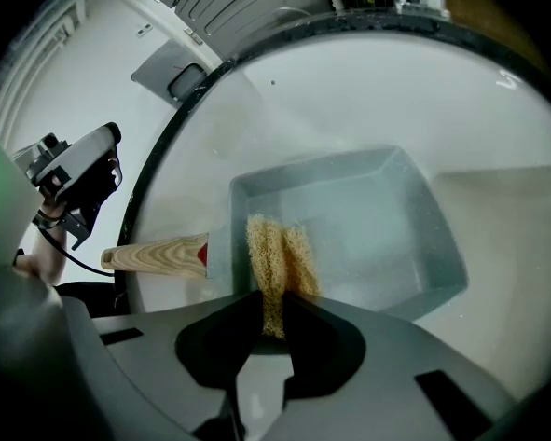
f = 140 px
From the camera, how far is point (323, 95) (centimeters)? Format: JSON
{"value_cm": 12.7}

Locate the yellow scrub sponge with one point. Format: JSON
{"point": [277, 256]}

Depth reading at the pan at (375, 228) (centimeters)? Format: JSON
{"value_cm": 12.6}

